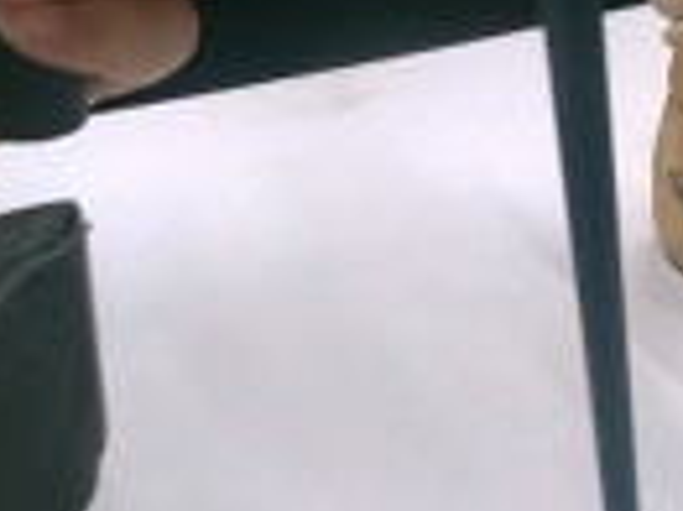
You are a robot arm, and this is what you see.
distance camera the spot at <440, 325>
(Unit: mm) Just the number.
339

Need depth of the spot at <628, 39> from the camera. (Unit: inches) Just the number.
21.4

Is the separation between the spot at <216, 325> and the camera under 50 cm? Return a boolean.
true

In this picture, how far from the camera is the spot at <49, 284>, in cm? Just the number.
9.0

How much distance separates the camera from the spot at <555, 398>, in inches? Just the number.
11.9

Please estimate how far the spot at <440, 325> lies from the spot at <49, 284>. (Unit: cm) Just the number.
25.5

